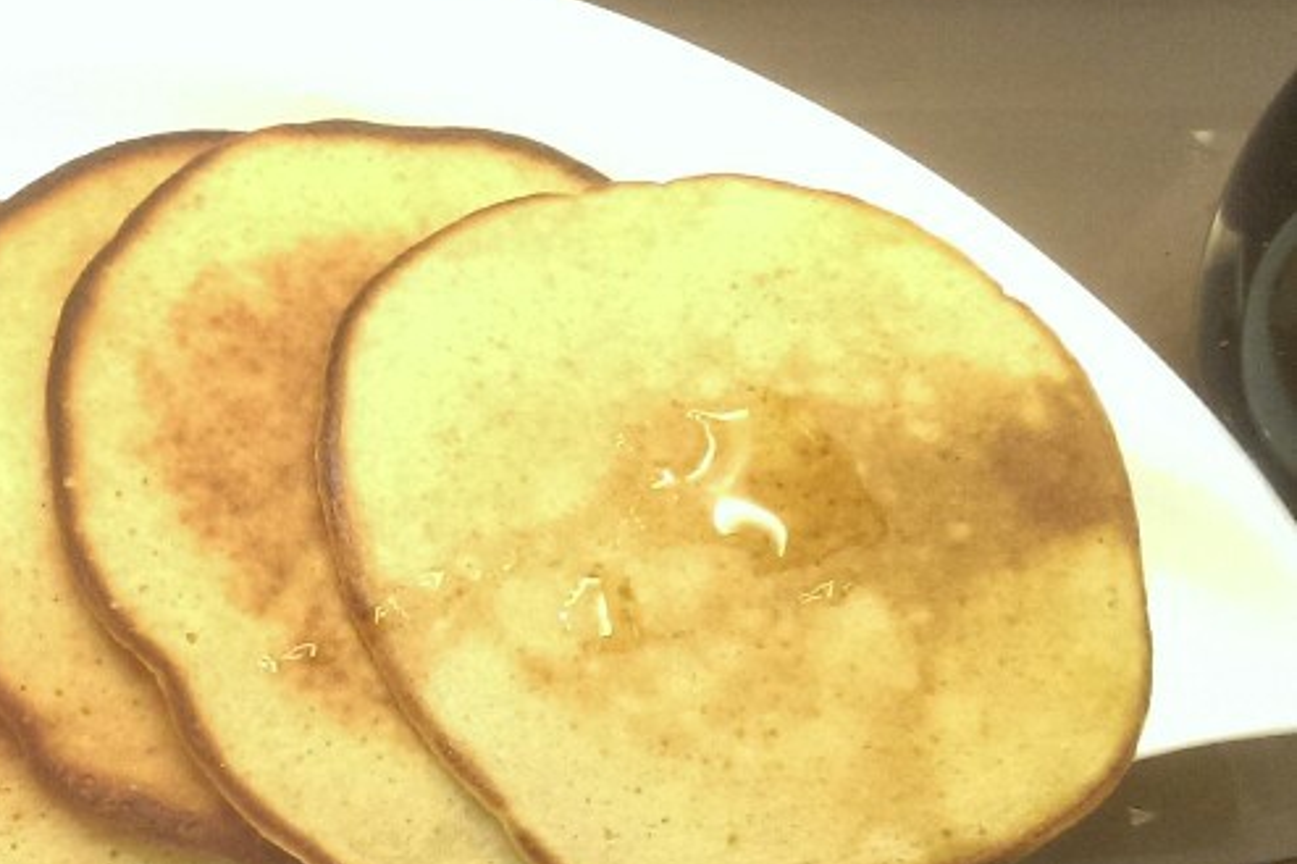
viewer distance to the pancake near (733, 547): 31.1 cm
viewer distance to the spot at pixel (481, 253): 31.9 cm
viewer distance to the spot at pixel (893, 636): 31.3 cm
